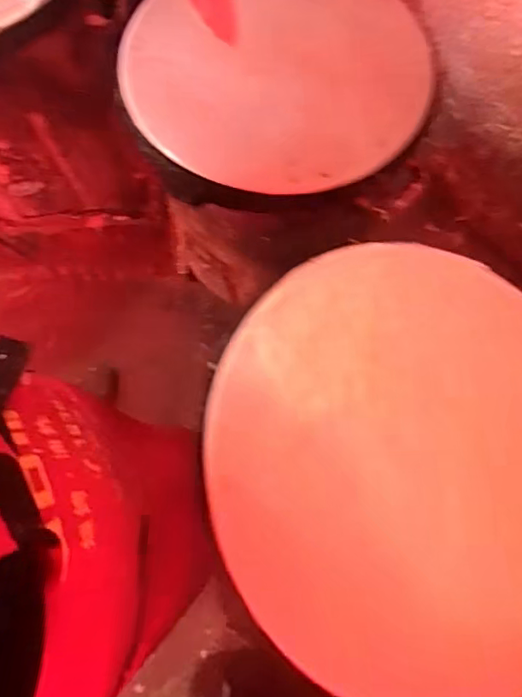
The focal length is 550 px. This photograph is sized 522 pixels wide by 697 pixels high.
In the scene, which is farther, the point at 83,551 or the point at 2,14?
the point at 2,14

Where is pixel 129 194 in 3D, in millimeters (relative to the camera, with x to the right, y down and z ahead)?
(-256, -305, 1048)

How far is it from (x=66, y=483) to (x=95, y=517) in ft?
0.108

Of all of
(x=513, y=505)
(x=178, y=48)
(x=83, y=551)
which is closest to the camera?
(x=83, y=551)

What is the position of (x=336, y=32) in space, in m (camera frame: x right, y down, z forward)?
(0.095, -0.403, 0.626)

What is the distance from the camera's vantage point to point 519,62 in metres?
0.930

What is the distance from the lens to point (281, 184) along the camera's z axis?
570mm

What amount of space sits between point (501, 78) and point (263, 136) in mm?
702

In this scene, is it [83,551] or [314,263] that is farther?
[314,263]

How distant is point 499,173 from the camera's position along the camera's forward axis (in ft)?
3.935

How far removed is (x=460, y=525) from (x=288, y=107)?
447 millimetres

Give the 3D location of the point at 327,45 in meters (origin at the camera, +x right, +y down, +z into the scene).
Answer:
(0.083, -0.380, 0.618)

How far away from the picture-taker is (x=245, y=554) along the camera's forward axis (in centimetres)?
50.5

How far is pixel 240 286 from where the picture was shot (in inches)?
35.09

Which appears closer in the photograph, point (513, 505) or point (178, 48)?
point (513, 505)

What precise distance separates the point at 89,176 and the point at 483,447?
793mm

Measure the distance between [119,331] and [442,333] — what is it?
964 mm

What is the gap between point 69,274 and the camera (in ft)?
4.515

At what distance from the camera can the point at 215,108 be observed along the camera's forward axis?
0.601m

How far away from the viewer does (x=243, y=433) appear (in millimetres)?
526

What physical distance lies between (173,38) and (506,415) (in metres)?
0.548

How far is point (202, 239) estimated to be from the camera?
2.608ft

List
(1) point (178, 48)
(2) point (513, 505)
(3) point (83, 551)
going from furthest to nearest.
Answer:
(1) point (178, 48)
(2) point (513, 505)
(3) point (83, 551)
